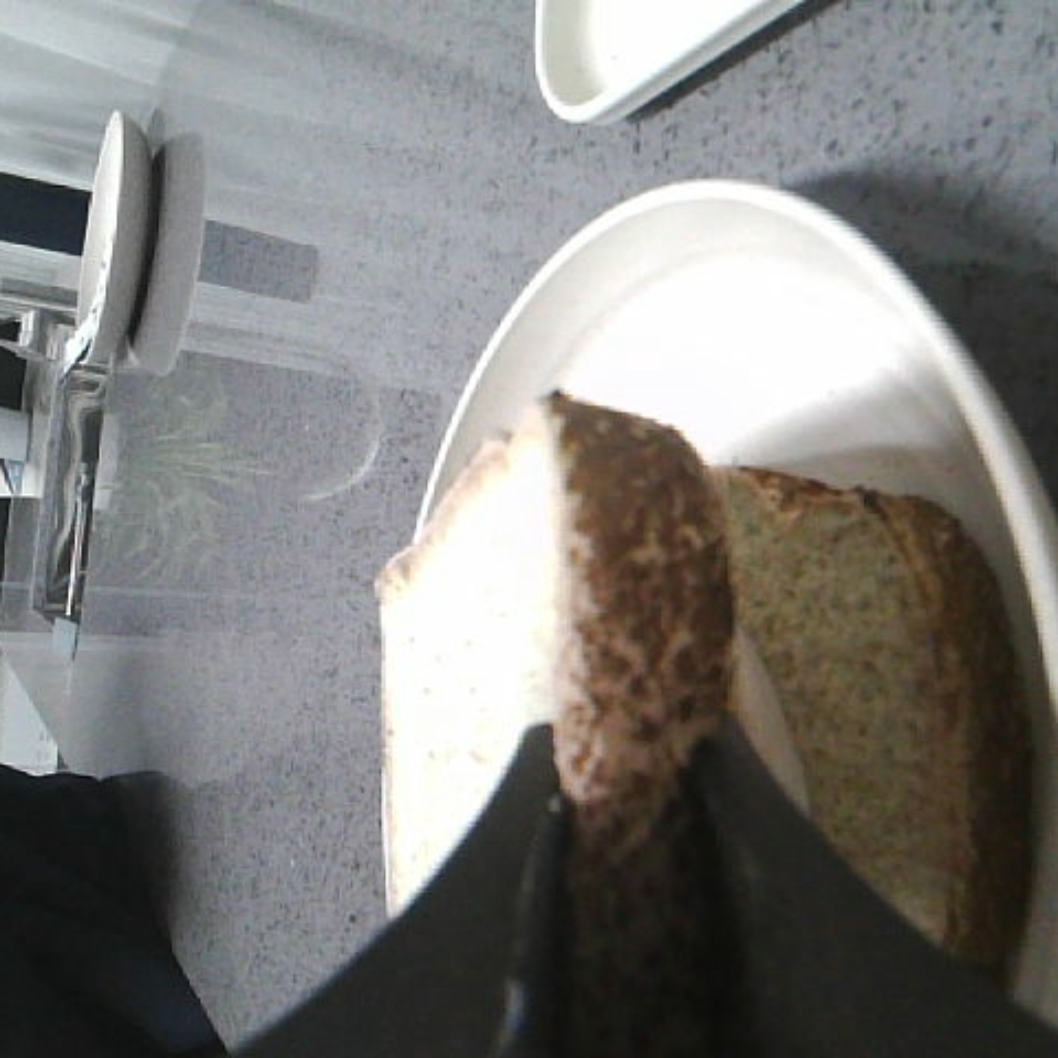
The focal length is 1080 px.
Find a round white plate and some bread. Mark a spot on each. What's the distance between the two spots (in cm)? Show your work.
Round white plate: pixel (721, 309), depth ≈ 19.8 cm
Bread: pixel (869, 600), depth ≈ 14.3 cm
Gap in the image plane ≈ 5.0 cm
Depth gap = 19.8 − 14.3 = 5.5 cm
Straight-line distance = √(gap in the image plane² + depth gap²) = √(5.0² + 5.5²) = 7.4 cm
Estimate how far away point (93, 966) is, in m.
0.558
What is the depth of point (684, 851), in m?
0.094
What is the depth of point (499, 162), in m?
0.310
